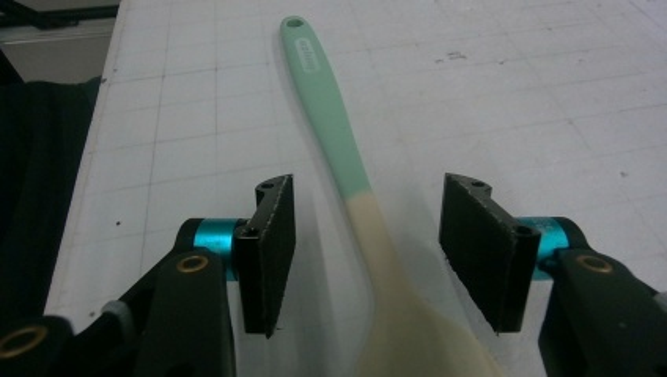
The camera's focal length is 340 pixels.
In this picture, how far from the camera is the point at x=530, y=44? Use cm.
It's roughly 16.8 cm from the lens.
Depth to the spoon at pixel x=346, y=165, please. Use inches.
About 5.0 in from the camera.
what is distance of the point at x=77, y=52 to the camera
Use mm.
The point at x=77, y=52 sits about 999 mm away.
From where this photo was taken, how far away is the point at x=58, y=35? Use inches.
The point at x=58, y=35 sits about 41.1 in away.
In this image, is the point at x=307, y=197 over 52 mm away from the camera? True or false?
True.
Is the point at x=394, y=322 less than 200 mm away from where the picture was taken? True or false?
True.
